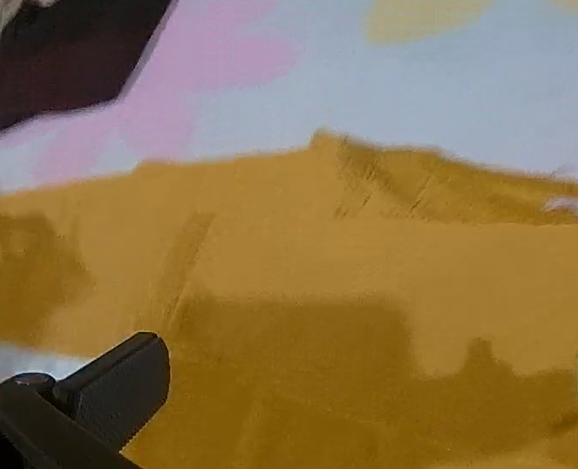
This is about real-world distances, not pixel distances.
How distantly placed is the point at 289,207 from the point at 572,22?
7.73 inches

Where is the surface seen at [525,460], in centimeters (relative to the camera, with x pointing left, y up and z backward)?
(-7.6, -7.7, -19.5)

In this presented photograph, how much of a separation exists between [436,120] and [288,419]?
173 millimetres

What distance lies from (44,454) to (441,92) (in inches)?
11.89

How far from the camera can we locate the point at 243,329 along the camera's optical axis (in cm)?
27.3

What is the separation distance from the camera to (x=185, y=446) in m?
0.248

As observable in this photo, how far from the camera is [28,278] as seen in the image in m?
0.356

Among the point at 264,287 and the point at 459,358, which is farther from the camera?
the point at 264,287

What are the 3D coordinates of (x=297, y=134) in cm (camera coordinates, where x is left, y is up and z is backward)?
(-0.5, 5.6, -35.6)

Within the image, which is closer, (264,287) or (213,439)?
(213,439)

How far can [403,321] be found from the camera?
247 millimetres

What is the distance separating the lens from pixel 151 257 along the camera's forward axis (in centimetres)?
32.4

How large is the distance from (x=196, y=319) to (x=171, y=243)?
0.053 metres

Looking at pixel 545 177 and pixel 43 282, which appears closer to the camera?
pixel 545 177

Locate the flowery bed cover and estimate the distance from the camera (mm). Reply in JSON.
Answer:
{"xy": [543, 44], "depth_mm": 329}

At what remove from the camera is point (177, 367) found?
0.273m

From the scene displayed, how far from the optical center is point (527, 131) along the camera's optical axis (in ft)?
0.963

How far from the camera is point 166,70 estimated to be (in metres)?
0.453
